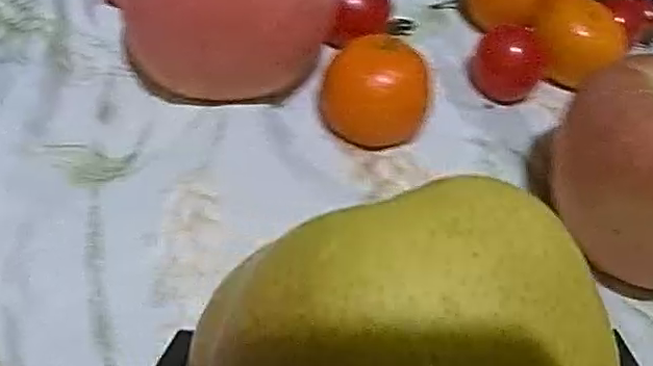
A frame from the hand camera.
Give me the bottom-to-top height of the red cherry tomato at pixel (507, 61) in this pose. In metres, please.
0.018 m
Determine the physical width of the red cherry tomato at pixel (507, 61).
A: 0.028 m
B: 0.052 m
A
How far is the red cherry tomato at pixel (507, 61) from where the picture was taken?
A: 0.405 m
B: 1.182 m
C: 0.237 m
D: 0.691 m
C
